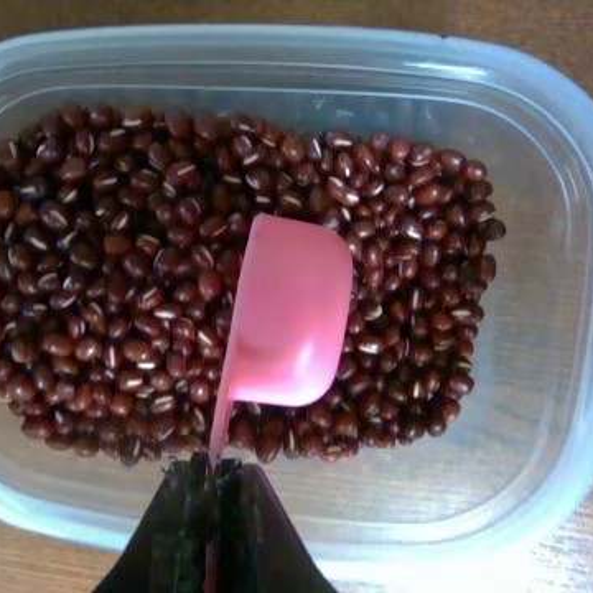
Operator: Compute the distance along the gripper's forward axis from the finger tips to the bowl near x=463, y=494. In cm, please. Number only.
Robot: 7.0
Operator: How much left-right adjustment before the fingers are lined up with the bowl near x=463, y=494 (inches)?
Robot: right by 3.3
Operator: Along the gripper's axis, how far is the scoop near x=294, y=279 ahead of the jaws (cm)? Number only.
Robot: 3.6
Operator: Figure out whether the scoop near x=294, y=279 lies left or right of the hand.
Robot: right
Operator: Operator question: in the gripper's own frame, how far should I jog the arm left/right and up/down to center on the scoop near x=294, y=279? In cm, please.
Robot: right by 1.5, then up by 2.6
